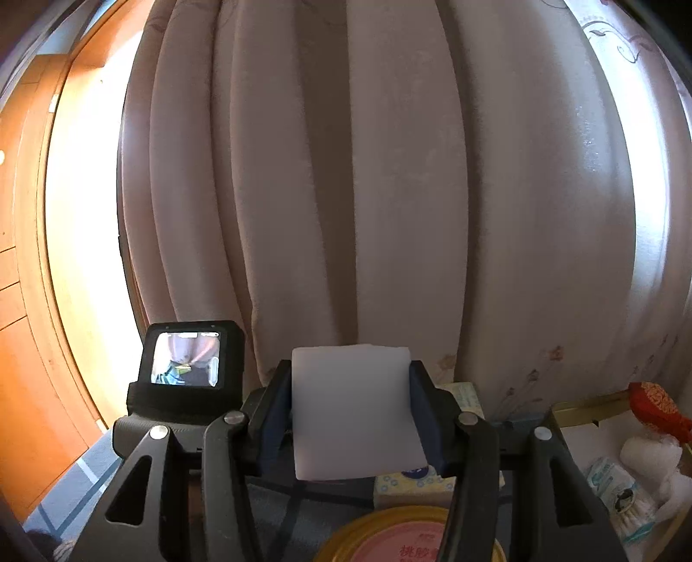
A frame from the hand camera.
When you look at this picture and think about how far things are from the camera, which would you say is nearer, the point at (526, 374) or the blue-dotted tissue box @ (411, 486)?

It's the blue-dotted tissue box @ (411, 486).

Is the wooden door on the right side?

No, it's on the left.

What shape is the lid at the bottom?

The lid is round.

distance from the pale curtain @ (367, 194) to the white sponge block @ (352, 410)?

roughly 14.6 cm

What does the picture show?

A black gripper holds a white block above a cluttered table covered with a checked cloth, with a large curtain behind it and an orange-brown wooden door to the left.

